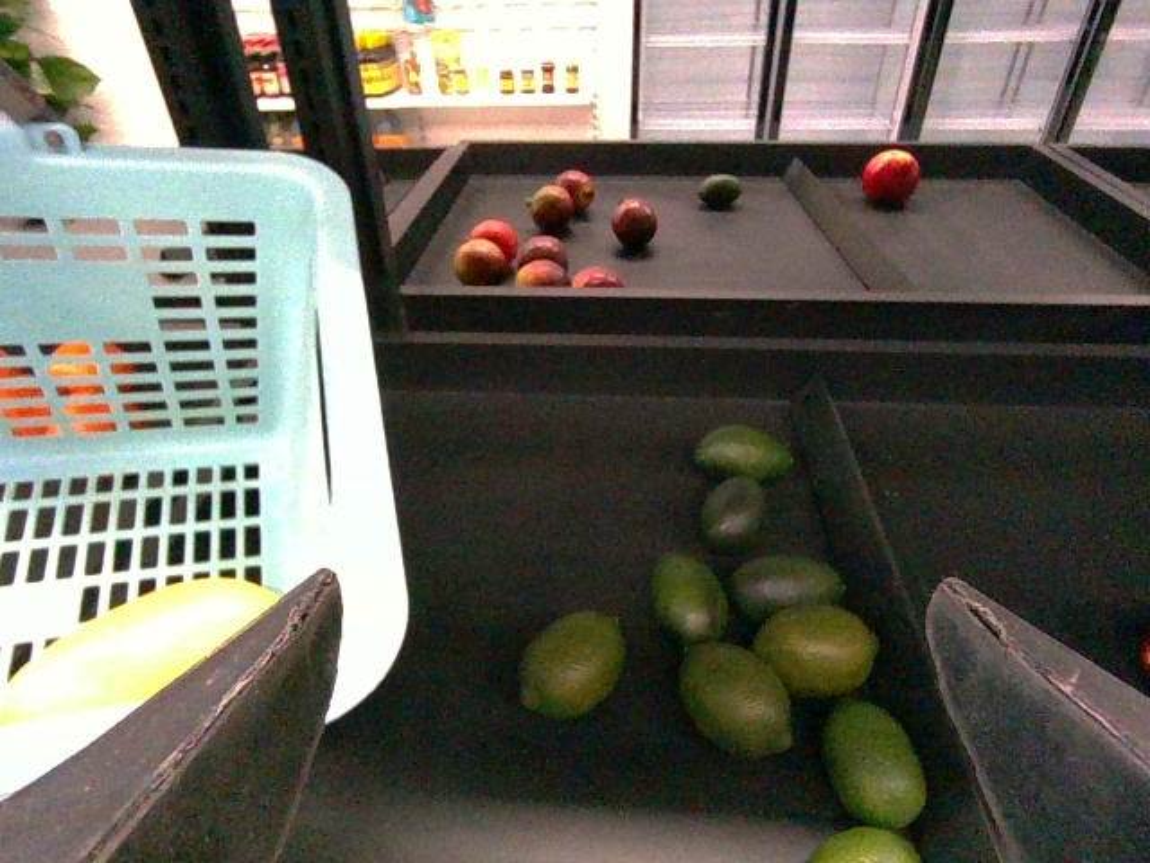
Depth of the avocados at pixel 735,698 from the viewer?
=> I'd estimate 18.7 inches.
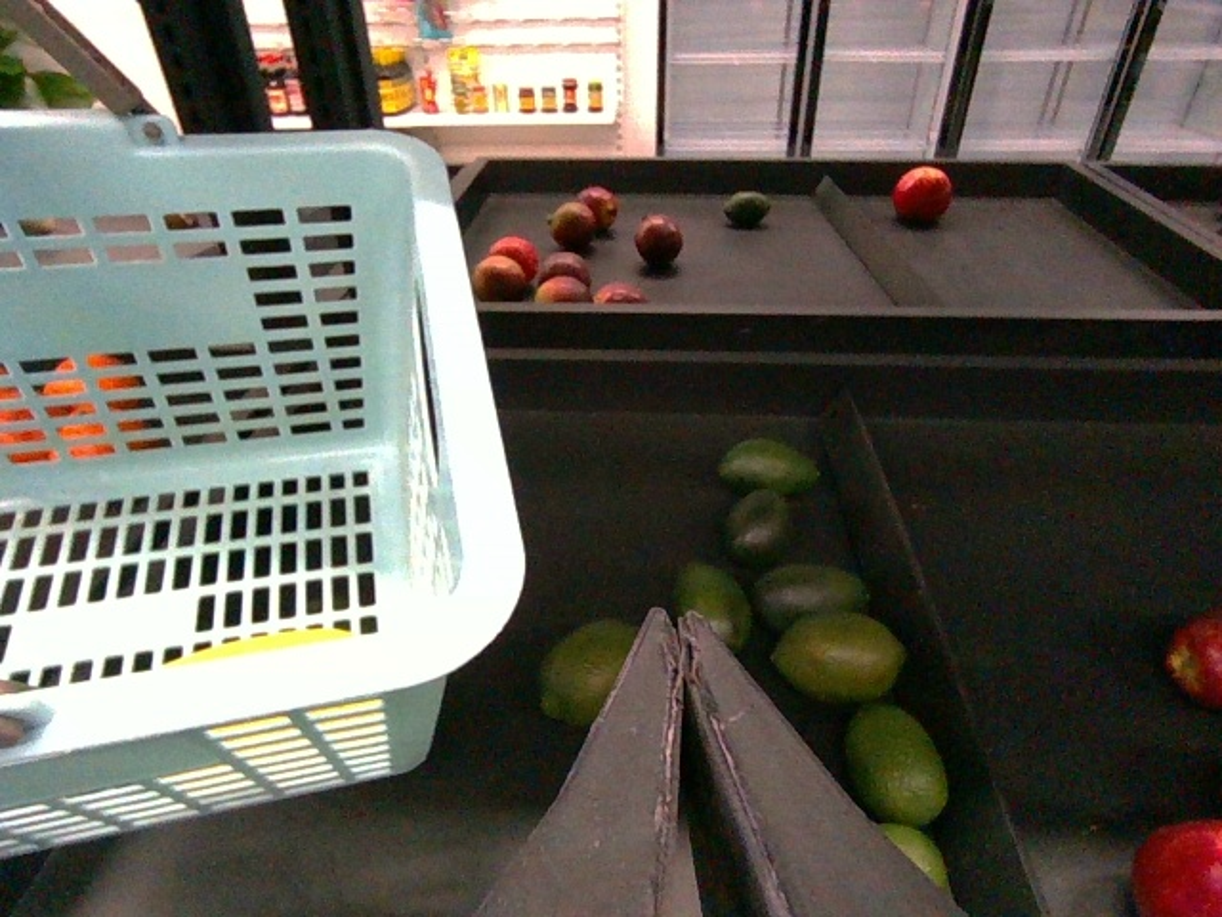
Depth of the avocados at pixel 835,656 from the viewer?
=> I'd estimate 20.9 inches.
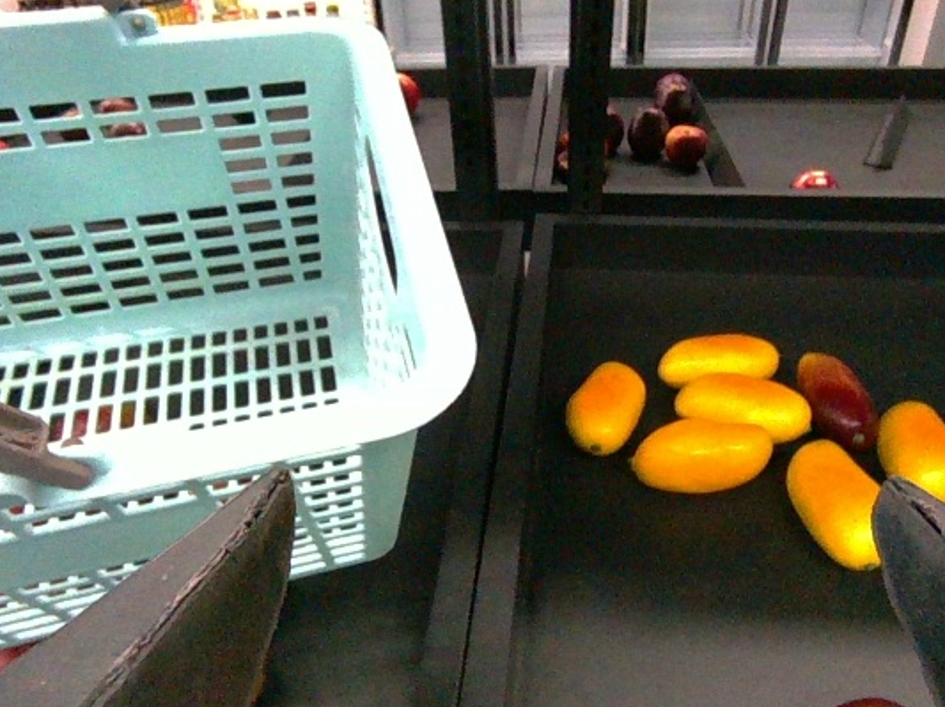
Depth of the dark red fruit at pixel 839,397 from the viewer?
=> I'd estimate 25.5 inches.
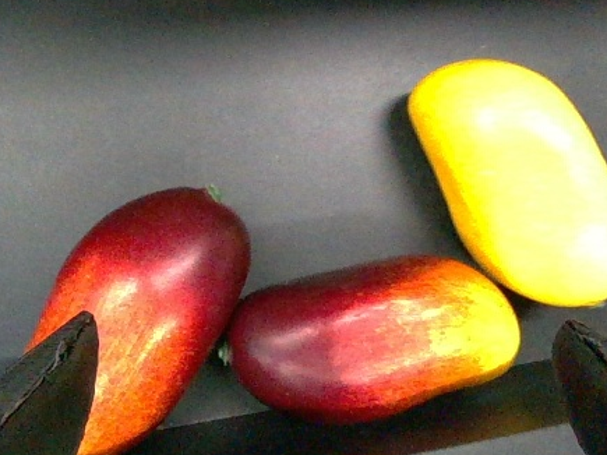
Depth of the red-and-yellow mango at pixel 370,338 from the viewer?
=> I'd estimate 8.1 inches.
